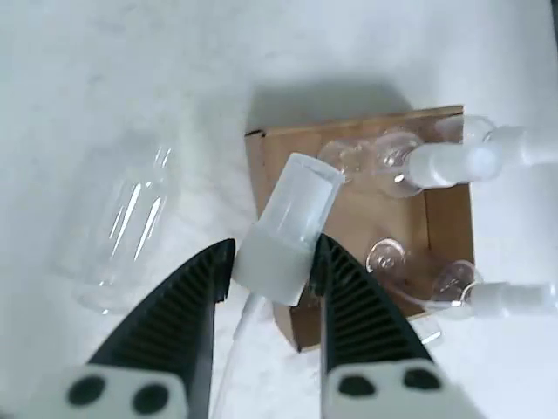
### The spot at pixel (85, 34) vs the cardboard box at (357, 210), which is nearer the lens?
spot at pixel (85, 34)

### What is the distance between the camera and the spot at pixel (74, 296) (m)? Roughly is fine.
0.27

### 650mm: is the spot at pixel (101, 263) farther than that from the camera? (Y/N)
N

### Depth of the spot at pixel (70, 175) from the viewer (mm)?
261

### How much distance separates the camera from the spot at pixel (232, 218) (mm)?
303

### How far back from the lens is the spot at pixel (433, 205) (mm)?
362

